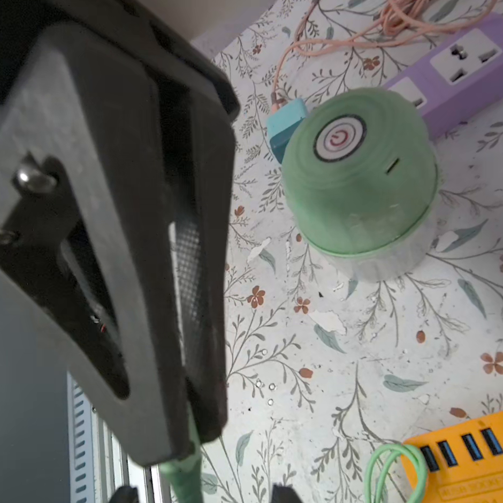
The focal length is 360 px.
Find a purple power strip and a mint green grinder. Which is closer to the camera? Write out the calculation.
Purple power strip: at (470, 73), depth ≈ 25.8 cm
Mint green grinder: at (359, 160), depth ≈ 19.3 cm
Comparison: 19.3 < 25.8
Answer: mint green grinder
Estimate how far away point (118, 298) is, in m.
0.072
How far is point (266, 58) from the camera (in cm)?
43.7
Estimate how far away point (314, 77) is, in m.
0.383
